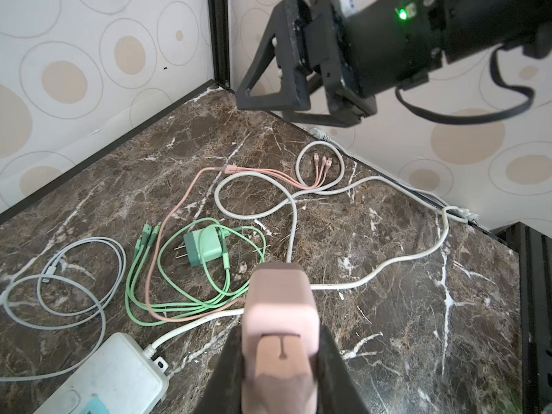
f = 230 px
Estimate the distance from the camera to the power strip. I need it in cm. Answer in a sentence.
That's 23.1 cm.

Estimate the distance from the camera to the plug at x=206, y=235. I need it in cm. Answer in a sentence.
That's 32.8 cm.

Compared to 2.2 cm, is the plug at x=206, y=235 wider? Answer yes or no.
Yes.

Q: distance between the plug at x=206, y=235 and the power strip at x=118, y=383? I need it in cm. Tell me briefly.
roughly 17.0 cm

